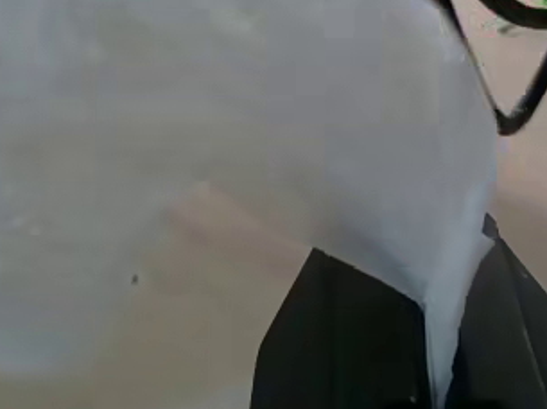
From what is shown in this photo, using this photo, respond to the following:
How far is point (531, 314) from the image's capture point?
0.07 metres

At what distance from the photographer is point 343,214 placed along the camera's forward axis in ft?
0.25

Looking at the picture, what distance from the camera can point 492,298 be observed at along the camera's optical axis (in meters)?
0.07

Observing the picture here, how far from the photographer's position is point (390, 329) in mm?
68

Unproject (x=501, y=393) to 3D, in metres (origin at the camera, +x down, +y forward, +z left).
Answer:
(0.017, 0.061, -0.020)

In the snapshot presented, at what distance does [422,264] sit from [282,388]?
1.9 centimetres

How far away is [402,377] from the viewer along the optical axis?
64 mm

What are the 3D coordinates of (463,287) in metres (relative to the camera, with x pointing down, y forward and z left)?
(0.008, 0.071, -0.019)

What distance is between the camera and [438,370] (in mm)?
67

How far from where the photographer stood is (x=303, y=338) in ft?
0.23

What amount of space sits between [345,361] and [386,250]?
0.55 inches

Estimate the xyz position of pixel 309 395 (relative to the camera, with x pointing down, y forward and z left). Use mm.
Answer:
(17, 63, -3)

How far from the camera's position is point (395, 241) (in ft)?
0.24

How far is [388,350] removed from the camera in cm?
6.6
